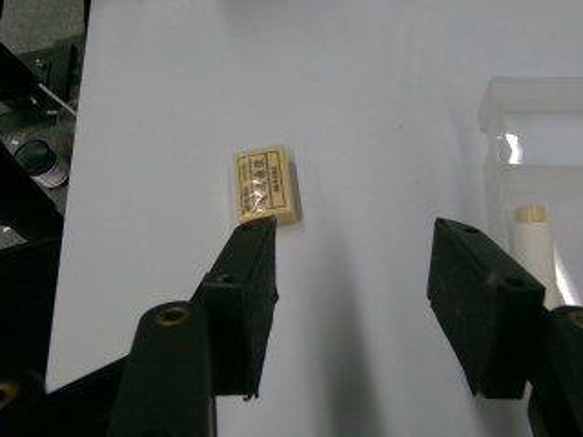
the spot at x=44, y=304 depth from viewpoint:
29.1 cm
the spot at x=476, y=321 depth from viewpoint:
7.1 cm
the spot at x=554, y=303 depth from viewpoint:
13.4 cm
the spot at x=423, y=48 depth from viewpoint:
19.7 cm
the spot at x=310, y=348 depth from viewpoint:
14.7 cm
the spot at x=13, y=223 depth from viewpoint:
45.4 cm
